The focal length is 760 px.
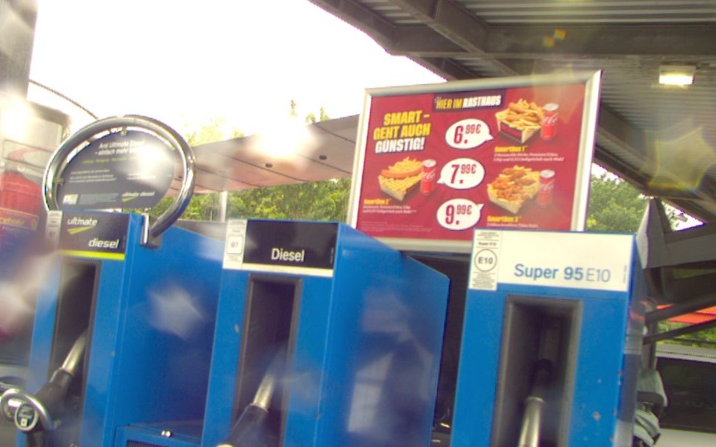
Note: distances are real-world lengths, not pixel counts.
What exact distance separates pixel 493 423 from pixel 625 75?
1257 millimetres

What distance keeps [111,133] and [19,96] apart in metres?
0.63

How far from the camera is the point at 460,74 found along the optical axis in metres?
1.50

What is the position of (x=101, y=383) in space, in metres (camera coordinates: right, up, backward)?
(-0.97, -0.58, -2.76)

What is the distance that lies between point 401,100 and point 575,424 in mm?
1346

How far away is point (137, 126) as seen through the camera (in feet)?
4.24

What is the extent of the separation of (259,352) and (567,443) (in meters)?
1.06

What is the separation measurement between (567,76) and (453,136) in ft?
0.69

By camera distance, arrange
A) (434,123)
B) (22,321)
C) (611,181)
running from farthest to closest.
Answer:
(22,321) → (434,123) → (611,181)

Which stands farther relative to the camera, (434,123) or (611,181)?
(434,123)

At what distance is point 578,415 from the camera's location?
211cm

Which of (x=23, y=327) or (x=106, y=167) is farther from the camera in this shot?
(x=23, y=327)

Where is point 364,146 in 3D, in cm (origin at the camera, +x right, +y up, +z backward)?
(1, 13, -140)

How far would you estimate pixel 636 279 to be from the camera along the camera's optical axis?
143 centimetres

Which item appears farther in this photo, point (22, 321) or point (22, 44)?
point (22, 44)

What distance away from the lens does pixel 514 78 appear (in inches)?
56.0

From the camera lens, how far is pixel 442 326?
1.65 meters

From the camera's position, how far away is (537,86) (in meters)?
1.43

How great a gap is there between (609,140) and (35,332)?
4.27 feet

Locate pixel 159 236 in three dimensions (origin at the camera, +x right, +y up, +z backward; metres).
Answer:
(-0.34, -0.02, -1.29)

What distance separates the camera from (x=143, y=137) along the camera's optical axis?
1.41 metres

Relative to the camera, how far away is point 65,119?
1939 mm

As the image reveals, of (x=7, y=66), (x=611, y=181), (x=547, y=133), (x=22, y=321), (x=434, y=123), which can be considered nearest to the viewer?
(x=547, y=133)
